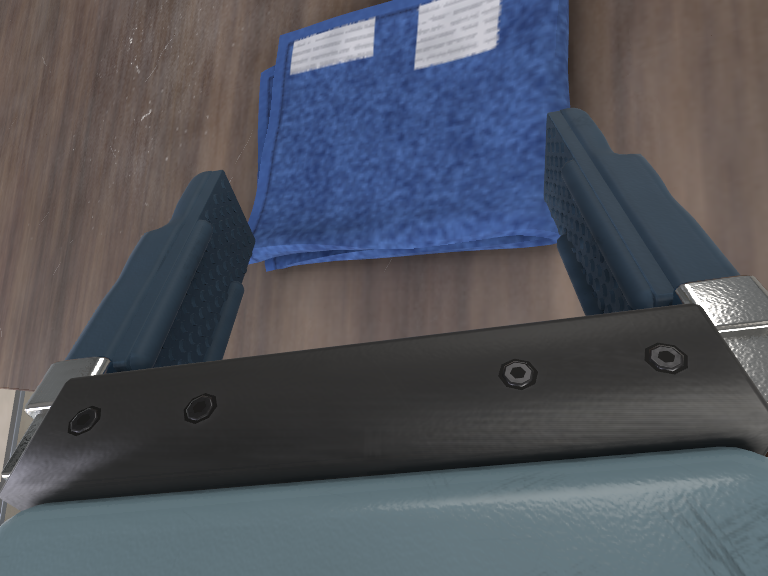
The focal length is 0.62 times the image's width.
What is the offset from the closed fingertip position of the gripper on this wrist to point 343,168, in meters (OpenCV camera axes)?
(-0.024, -0.037, 0.132)

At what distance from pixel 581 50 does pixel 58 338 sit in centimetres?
46.4

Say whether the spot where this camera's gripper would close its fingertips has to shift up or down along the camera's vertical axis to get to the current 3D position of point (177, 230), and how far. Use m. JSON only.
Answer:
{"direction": "down", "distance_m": 0.018}

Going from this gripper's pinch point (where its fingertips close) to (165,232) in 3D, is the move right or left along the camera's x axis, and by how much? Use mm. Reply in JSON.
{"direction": "left", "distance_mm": 56}

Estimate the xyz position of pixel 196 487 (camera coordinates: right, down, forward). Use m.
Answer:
(-0.023, 0.025, 0.060)

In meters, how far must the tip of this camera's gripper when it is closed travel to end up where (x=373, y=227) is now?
0.111

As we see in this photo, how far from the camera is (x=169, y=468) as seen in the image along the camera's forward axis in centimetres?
6.1

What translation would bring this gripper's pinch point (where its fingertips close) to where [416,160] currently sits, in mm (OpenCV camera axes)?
(17, -36, 109)

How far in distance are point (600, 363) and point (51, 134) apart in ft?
1.984

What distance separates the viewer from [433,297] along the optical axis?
10.32 inches

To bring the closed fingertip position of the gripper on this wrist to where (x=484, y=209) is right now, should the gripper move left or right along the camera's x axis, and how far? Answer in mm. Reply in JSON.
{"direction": "right", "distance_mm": 47}

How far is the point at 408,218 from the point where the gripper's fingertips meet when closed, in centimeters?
10.3

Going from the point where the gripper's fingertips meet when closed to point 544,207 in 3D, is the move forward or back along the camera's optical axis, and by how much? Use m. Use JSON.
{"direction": "forward", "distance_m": 0.070}

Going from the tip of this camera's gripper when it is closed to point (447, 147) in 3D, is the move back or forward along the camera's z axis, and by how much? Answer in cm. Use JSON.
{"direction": "forward", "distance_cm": 10.1}

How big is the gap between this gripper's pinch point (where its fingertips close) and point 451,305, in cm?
11.9

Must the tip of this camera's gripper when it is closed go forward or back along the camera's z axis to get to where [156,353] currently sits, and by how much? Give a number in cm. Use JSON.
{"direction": "back", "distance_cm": 5.3}

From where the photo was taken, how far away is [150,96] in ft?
1.403

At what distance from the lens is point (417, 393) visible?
62 millimetres

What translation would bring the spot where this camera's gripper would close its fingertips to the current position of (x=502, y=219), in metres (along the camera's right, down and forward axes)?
(0.055, 0.001, 0.076)

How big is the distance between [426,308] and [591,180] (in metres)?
0.162
